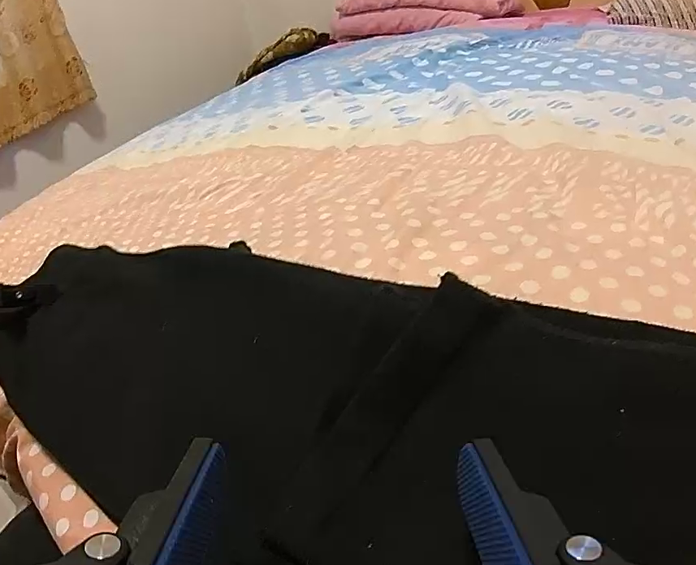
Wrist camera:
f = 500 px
How much distance separates the camera from the point at (603, 111)?

45.2 cm.

How far from the camera would you say the point at (503, 226) is?

27.5 cm.

is the point at (198, 457) nearer to camera compared to the polka-dot bed at (496, 198)
(yes/no)

Yes.

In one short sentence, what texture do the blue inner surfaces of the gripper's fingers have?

They are covered in fine parallel ridges.

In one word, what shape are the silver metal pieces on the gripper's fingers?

Round

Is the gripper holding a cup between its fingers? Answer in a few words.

No, it isn't holding a cup.

